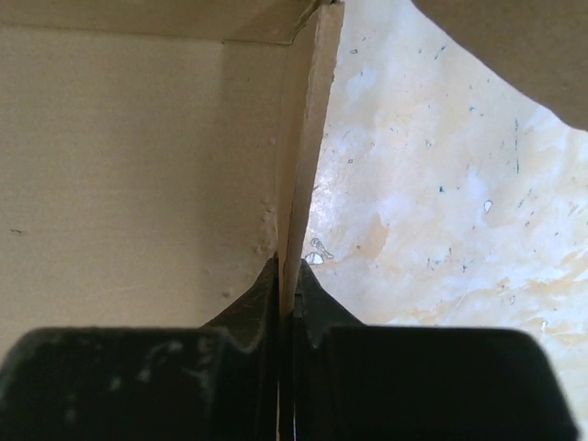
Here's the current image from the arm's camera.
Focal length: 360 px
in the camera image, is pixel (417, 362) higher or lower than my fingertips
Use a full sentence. Pixel (417, 362) is lower in the camera image.
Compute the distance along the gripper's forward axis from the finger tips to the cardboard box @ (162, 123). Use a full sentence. For the fingertips to be even with the cardboard box @ (162, 123), the arm must advance 0.029 meters.
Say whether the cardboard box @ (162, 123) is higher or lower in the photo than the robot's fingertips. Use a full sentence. In the photo, the cardboard box @ (162, 123) appears higher than the robot's fingertips.
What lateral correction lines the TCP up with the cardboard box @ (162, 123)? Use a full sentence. The TCP must translate sideways to align with the cardboard box @ (162, 123), by 0.043 meters to the left.
